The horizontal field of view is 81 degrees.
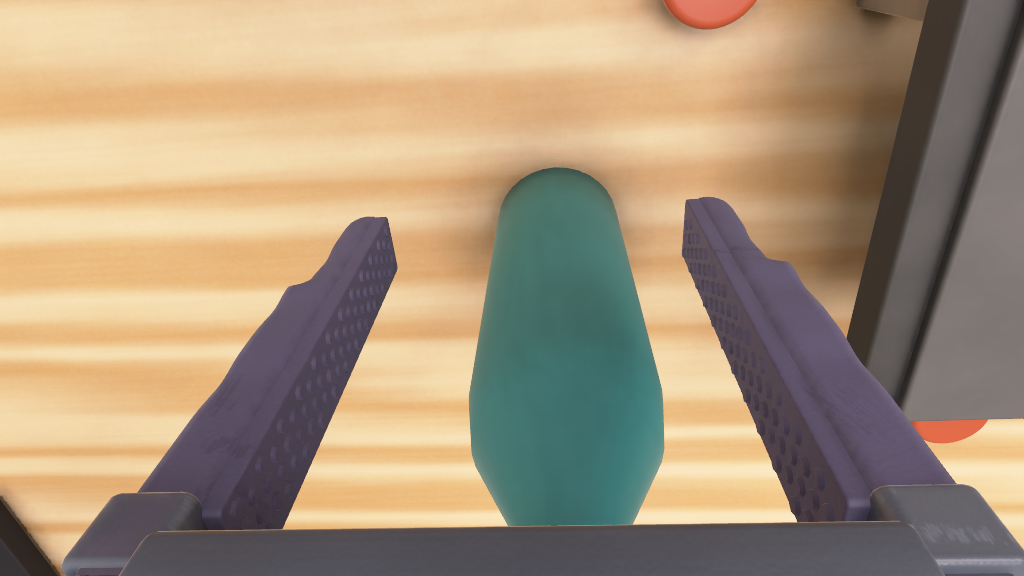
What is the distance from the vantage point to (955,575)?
0.213ft

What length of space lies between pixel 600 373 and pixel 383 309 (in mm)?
221

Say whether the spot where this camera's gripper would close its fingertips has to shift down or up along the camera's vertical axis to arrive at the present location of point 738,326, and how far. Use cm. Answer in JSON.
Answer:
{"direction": "down", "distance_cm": 2.2}

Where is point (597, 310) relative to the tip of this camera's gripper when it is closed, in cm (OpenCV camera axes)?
(2.2, 2.2, 3.0)

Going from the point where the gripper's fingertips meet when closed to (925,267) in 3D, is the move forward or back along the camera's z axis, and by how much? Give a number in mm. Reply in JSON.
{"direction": "forward", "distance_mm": 47}

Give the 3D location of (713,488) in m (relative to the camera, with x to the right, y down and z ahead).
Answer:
(0.146, 0.145, 0.433)

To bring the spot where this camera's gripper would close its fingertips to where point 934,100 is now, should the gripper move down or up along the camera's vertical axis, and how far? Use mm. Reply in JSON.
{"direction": "up", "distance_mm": 44}

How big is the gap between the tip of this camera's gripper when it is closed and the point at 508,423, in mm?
54

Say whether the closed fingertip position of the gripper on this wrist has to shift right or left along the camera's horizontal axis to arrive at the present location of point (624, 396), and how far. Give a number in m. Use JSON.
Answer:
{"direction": "right", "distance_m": 0.026}

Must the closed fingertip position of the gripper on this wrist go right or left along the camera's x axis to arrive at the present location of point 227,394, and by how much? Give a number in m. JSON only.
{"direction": "left", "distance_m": 0.055}

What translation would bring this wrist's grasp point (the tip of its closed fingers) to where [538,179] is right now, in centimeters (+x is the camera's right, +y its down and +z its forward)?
(0.7, -4.1, 13.8)

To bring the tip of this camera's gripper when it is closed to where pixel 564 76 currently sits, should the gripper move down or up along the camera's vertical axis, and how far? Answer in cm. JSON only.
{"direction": "up", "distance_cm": 8.9}

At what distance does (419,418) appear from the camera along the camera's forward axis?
1.350 feet

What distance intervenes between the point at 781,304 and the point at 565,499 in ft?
0.246

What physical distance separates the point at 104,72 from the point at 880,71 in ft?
1.253

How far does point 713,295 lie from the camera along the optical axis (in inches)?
5.31

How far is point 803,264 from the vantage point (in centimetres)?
33.8

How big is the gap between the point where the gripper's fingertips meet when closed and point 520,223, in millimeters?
102

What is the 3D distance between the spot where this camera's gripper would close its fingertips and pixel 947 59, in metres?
0.137

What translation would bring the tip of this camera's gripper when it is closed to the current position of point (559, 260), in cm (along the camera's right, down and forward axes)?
(1.1, 0.4, 5.8)
